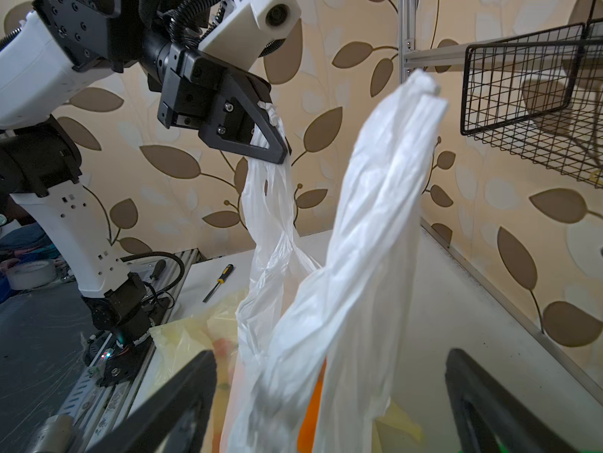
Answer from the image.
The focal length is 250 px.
What's the camera depth reading for the point at (288, 74)?
a) 7 inches
b) 14 inches
c) 4 inches
d) 27 inches
=> d)
depth from camera for the point at (63, 99)
a) 8 inches
b) 24 inches
c) 5 inches
d) 14 inches
=> d)
Estimate depth: the point at (433, 188).
a) 26 inches
b) 57 inches
c) 12 inches
d) 6 inches
=> a)
In terms of distance to the camera, which is greater: the point at (215, 30) or the point at (305, 28)?
a) the point at (215, 30)
b) the point at (305, 28)
=> b)
how far away is the point at (64, 315) from the camera in this shot
a) 63 inches
b) 30 inches
=> b)
Straight-line distance, the point at (600, 22) to the point at (63, 99)?
a) 81 inches
b) 37 inches
c) 25 inches
d) 55 inches
=> c)
Depth to the point at (600, 22), please.
a) 4 inches
b) 9 inches
c) 19 inches
=> b)
Find the real distance, not the image one, between the point at (305, 28) and the point at (433, 188).
a) 34 inches
b) 20 inches
=> b)
